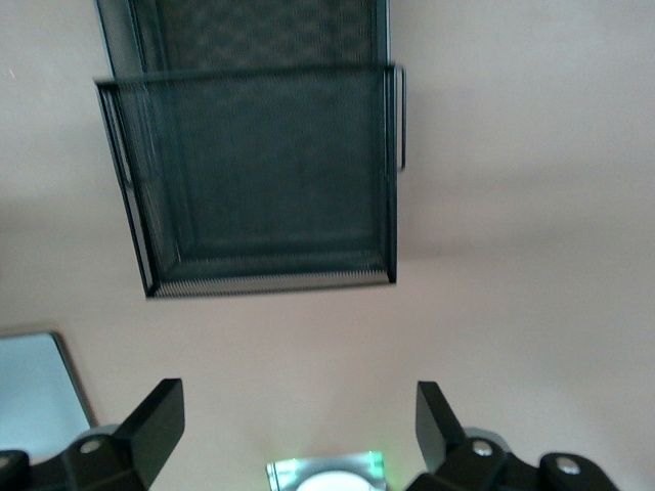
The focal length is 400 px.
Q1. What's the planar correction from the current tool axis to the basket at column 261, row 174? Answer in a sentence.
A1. To point right at the basket at column 261, row 174, I need to shift 6.9 cm to the left and 11.0 cm up.

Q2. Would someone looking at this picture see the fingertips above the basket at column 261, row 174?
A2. No.

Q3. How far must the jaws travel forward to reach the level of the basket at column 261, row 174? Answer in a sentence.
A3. The approach depth from the fingertips to the basket at column 261, row 174 is about 33.2 cm.

